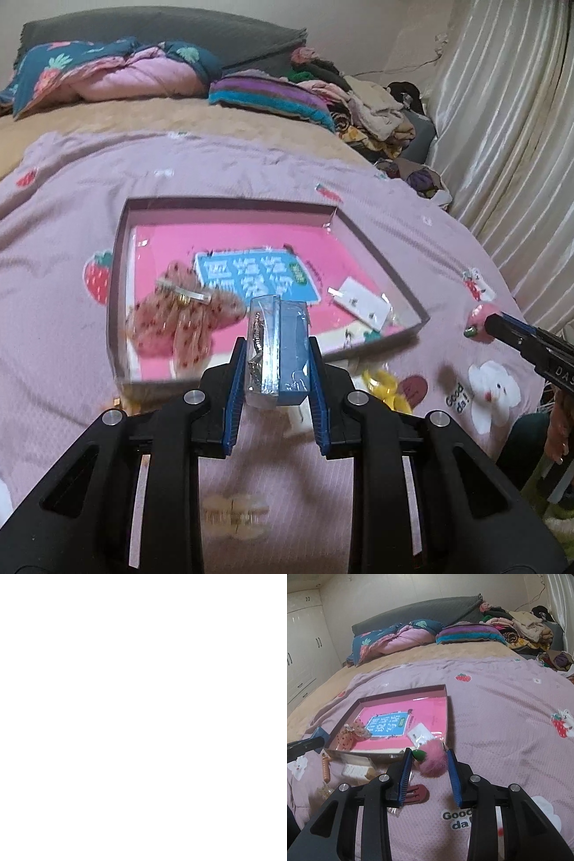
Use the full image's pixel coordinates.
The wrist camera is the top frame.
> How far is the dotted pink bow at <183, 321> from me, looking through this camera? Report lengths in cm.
19 cm.
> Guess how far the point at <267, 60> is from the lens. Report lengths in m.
1.46 m.
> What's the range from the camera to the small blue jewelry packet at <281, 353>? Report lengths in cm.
10 cm.
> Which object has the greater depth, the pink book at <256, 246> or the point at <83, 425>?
The pink book at <256, 246>.
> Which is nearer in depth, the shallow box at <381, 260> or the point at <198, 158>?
The shallow box at <381, 260>.
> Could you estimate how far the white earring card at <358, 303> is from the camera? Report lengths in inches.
12 in.
